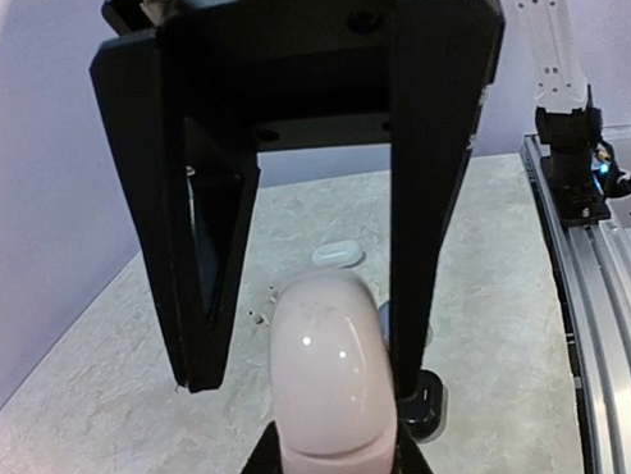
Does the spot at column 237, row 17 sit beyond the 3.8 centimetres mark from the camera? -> yes
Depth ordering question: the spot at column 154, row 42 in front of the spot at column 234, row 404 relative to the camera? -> yes
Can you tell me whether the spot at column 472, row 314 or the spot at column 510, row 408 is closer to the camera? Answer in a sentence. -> Of the spot at column 472, row 314 and the spot at column 510, row 408, the one in front from the camera's view is the spot at column 510, row 408.
